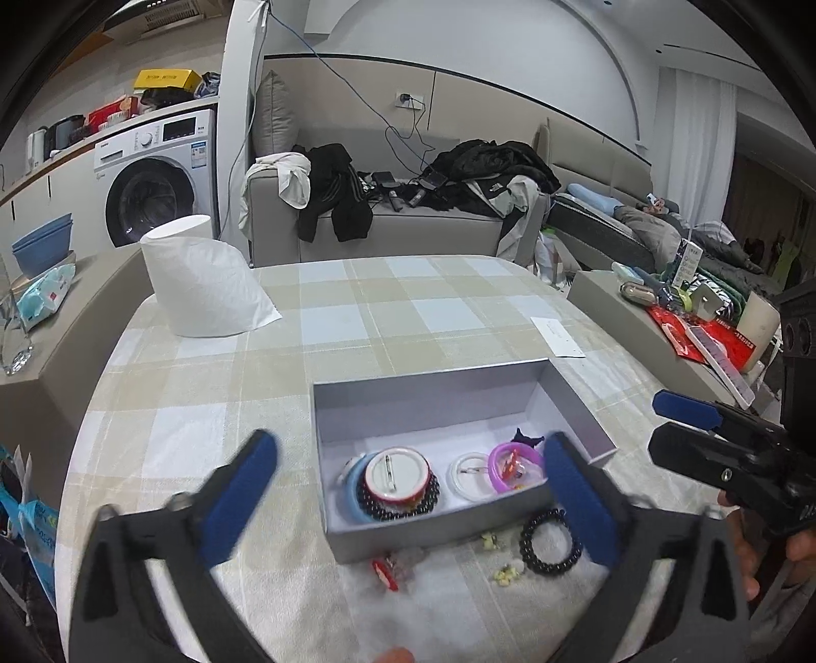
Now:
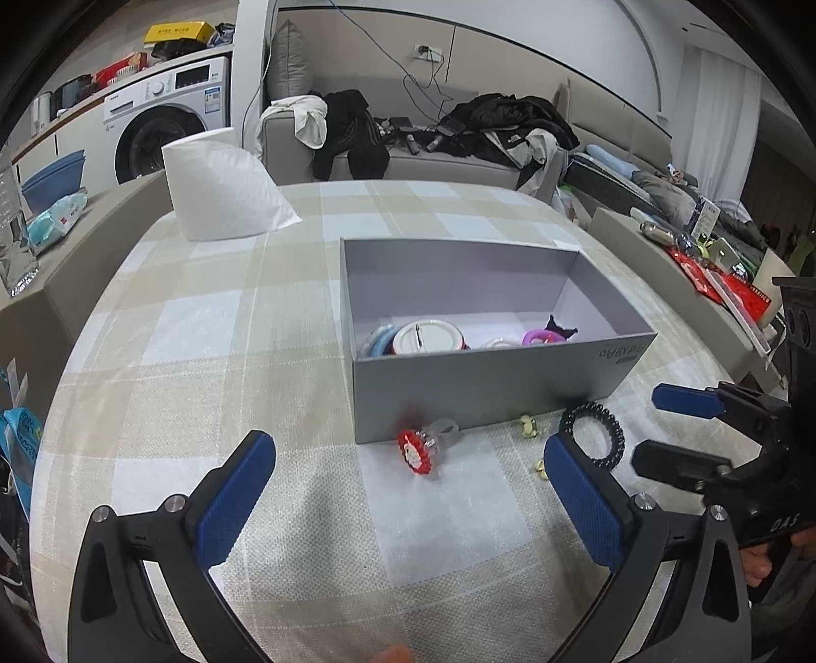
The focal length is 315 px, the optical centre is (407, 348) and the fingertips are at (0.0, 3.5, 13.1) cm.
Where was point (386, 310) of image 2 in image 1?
[360, 434]
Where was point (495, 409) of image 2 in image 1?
[459, 531]
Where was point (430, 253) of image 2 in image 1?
[399, 384]
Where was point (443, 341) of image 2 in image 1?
[411, 474]
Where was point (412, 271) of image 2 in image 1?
[383, 401]
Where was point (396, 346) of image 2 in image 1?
[368, 479]
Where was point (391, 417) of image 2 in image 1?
[364, 548]
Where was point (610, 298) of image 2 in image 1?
[576, 408]
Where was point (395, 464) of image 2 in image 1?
[371, 581]
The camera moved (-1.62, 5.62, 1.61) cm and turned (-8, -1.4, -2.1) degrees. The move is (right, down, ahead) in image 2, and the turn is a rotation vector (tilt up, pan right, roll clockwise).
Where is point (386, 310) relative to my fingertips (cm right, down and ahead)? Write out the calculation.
Same point in image 1: (360, 434)
Lens distortion: small
Corrected for the turn = (360, 434) rotated by (8, 1.4, 2.1) degrees = (367, 386)
Shift in y = 386 - 310 = 76 px
Pixels from centre = 386 - 348 = 38 px
Depth = (focal length · move down - pixels from centre · move ahead) / shift = (315 · 5.62 - 38 · 1.61) / 76 = (1770.3 - 61.18) / 76 = 1709.12 / 76 = 22.5 cm
Right of the camera = (x - centre x) · depth / focal length = (386 - 407) · 22.5 / 315 = -1.5 cm
Down from the camera = (y - centre y) · depth / focal length = (310 - 348) · 22.5 / 315 = -2.7 cm
From the fingertips = (right, down, depth) - fingertips = (-1.5, -2.7, 22.5) - (0.0, 3.5, 13.1) = (-1.5, -6.2, 9.4) cm
Between the fingers? no
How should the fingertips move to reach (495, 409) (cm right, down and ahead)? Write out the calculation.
Same point in image 1: (459, 531)
Lens distortion: too large to triangulate
Depth by eye ≈ 15.7 cm
Right of the camera ≈ 4.6 cm
Down from the camera ≈ 3.2 cm
From the fingertips = (right, down, depth) - fingertips = (4.6, 3.2, 15.7) - (0.0, 3.5, 13.1) = (4.6, -0.3, 2.6) cm
Between the fingers? no
